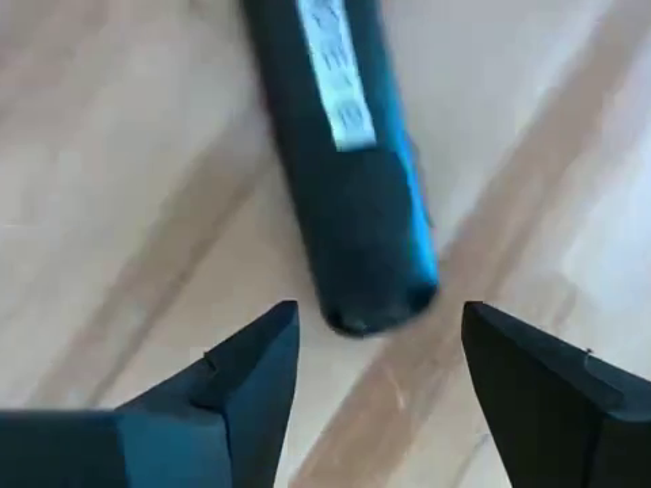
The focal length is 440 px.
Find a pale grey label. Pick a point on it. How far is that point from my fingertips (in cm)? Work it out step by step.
Where the fingertips would meet: pixel (386, 323), depth ≈ 11.0 cm
Pale grey label: pixel (356, 140), depth ≈ 12.9 cm
Ahead = object depth - fingertip depth = 12.9 - 11.0 = 1.9 cm
Right of the fingertips ≈ -0.7 cm
Down from the fingertips ≈ -5.0 cm
Distance = √(ahead² + right² + down²) = √(1.9² + (-0.7)² + (-5.0)²) = 5.4 cm
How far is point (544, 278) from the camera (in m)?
0.176
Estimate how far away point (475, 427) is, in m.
0.175
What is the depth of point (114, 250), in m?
0.131
